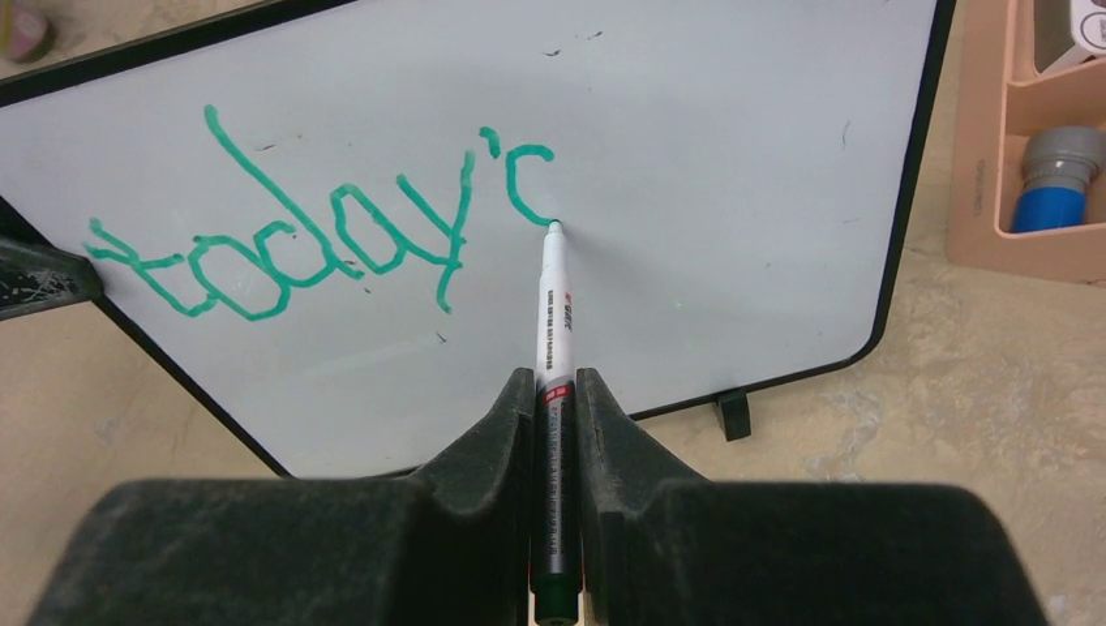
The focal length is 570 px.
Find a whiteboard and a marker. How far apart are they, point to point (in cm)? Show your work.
Whiteboard: at (258, 170), depth ~ 17.8 cm
Marker: at (554, 535), depth ~ 10.1 cm
Gap across the image ~ 12.8 cm
Depth gap = 17.8 - 10.1 = 7.7 cm
Distance = sqrt(gap across the image**2 + depth gap**2) = sqrt(12.8**2 + 7.7**2) = 14.9 cm
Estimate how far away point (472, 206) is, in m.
0.195
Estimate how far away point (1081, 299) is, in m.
0.294
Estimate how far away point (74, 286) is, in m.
0.188
